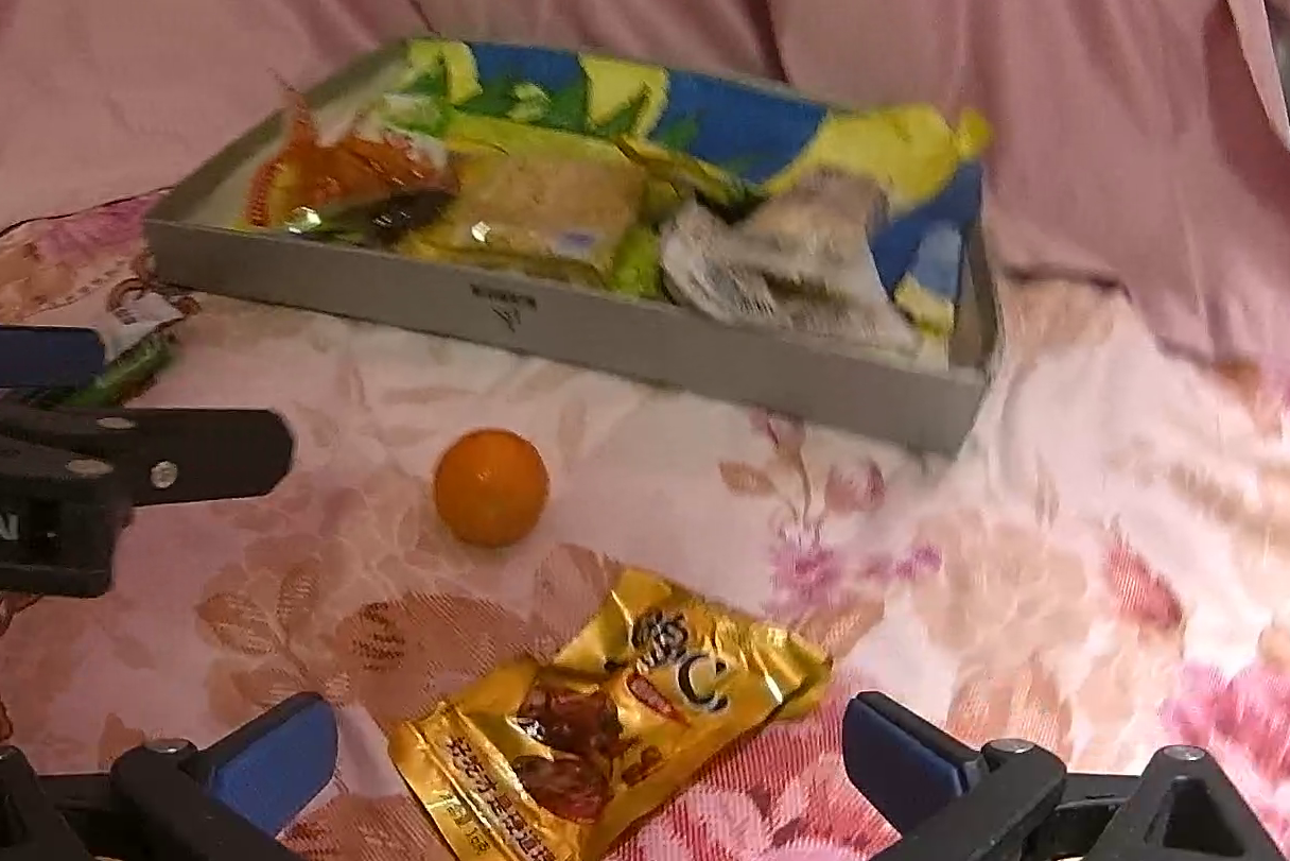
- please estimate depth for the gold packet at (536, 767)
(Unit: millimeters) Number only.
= 195
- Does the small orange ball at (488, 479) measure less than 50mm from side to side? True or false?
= True
